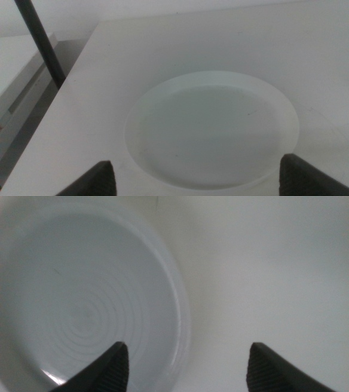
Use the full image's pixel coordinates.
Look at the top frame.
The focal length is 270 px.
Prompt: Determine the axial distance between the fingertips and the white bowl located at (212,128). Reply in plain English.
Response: Only counting the approach direction, the white bowl located at (212,128) is forward of the fingertip plane by 17.8 cm.

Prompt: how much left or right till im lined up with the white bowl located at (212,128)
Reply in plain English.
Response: With respect to the gripper tips, the lateral displacement of the white bowl located at (212,128) is 2.1 cm to the right.

